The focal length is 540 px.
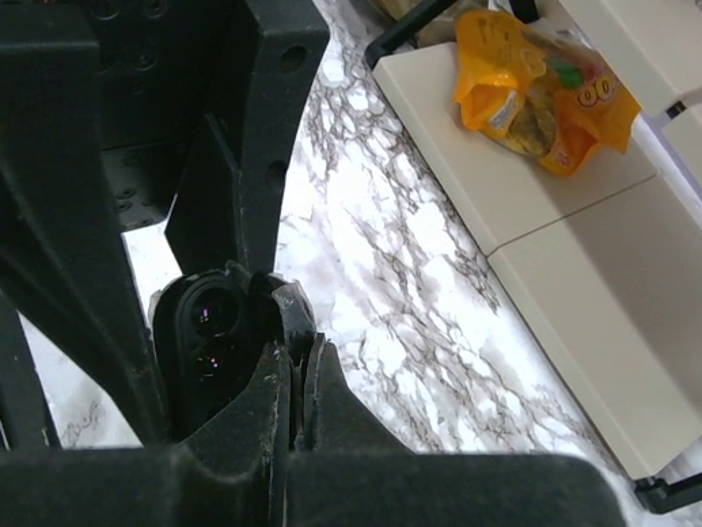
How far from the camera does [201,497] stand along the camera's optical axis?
4.2 centimetres

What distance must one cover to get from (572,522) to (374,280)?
0.45m

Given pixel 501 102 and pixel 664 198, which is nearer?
pixel 501 102

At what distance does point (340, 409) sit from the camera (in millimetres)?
94

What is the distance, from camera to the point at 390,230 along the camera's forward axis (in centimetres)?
50.9

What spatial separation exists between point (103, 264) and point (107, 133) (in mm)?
37

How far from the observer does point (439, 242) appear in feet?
1.70

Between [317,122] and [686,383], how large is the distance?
425 mm

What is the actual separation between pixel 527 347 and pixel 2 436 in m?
0.43

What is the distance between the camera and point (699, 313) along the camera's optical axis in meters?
0.54

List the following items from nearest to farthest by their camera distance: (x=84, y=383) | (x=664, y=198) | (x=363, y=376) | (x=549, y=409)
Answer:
(x=84, y=383), (x=363, y=376), (x=549, y=409), (x=664, y=198)

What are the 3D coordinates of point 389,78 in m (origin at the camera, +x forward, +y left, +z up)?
(0.553, -0.038, 0.189)

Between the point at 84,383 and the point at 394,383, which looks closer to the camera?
the point at 84,383

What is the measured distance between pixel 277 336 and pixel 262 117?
57 millimetres

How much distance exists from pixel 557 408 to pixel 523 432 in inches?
1.73

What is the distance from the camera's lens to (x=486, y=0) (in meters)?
0.63

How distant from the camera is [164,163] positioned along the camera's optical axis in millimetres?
161

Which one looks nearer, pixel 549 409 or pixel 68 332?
pixel 68 332

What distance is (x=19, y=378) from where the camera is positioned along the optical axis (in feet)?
1.23

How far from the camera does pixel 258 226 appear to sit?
0.508ft

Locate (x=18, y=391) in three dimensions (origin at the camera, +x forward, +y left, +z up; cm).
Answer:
(37.0, 24.2, -9.3)

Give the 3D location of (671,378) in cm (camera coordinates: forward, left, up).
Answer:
(49.2, -29.2, -10.5)

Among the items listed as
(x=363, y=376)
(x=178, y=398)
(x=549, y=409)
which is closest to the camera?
(x=178, y=398)
